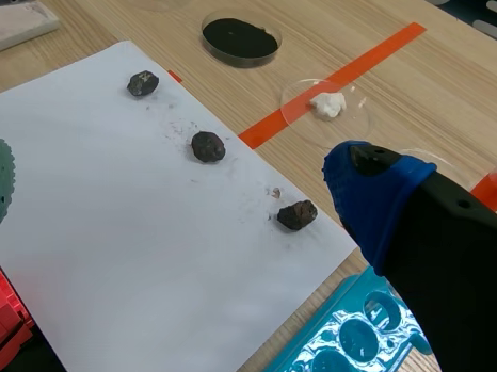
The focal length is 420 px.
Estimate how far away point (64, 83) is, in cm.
38.8
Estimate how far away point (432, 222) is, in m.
0.08
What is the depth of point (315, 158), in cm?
37.3
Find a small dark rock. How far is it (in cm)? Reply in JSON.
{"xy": [299, 215], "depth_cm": 31.1}
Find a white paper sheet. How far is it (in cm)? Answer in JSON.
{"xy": [156, 270], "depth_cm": 29.0}
